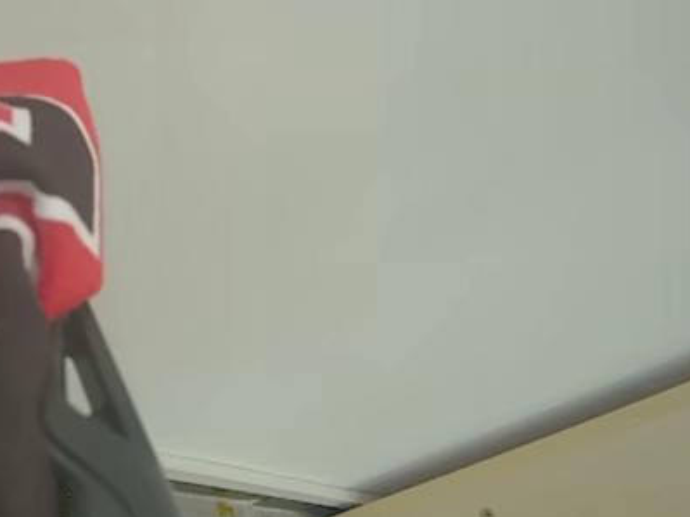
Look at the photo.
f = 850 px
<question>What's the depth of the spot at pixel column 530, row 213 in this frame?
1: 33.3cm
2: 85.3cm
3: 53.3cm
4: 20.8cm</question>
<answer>3: 53.3cm</answer>
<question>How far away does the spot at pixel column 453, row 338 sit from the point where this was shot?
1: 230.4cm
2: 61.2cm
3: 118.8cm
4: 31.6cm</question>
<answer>2: 61.2cm</answer>
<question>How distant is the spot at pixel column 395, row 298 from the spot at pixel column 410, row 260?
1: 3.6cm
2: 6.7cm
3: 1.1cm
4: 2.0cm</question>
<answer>1: 3.6cm</answer>
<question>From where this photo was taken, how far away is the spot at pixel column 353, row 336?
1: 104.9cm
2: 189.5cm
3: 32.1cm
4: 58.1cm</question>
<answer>4: 58.1cm</answer>
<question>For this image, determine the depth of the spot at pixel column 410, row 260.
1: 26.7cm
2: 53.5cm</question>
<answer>2: 53.5cm</answer>
